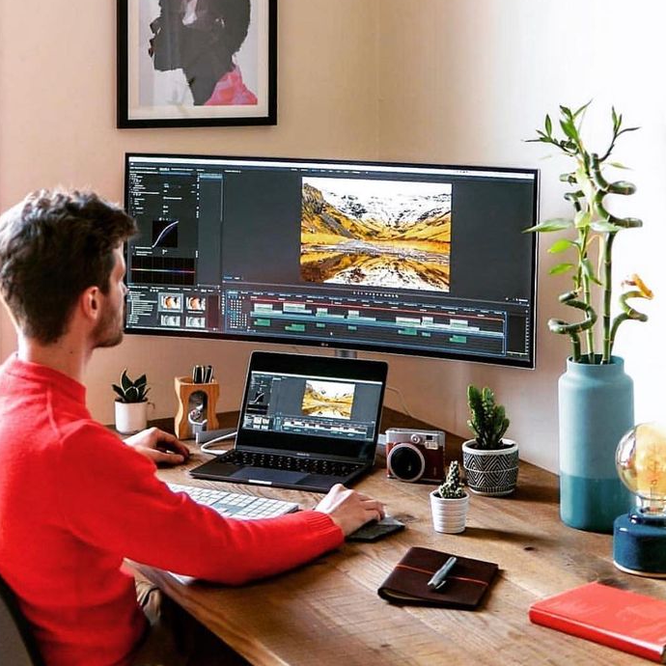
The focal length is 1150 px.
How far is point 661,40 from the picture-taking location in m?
1.94

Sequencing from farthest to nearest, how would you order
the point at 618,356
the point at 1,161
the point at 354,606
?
the point at 1,161 > the point at 618,356 > the point at 354,606

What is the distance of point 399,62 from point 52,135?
83 cm

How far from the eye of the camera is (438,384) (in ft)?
8.67

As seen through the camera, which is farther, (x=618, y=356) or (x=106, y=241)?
(x=618, y=356)

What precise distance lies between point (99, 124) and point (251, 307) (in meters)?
0.56

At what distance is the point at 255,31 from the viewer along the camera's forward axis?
106 inches

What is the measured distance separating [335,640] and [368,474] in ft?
2.46

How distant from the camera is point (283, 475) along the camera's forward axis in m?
2.19

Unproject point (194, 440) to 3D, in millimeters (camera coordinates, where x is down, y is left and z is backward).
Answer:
(231, 298, -2465)

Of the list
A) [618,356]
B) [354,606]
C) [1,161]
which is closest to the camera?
[354,606]

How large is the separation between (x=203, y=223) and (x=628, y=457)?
3.66ft

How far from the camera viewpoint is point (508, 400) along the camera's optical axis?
2.43 metres

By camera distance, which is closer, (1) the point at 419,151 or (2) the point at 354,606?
(2) the point at 354,606

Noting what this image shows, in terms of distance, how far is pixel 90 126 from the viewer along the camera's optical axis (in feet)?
8.48

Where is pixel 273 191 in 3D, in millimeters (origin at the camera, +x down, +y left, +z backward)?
(-300, 126, -2432)

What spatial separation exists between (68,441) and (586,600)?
735 millimetres

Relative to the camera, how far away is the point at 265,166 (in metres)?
2.43

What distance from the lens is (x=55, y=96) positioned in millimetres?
2537

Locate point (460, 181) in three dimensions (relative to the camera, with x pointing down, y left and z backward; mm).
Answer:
(-297, -251, -2248)

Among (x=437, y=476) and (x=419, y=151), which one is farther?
(x=419, y=151)

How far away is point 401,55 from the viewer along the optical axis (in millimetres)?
2730

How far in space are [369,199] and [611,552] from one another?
0.90 m
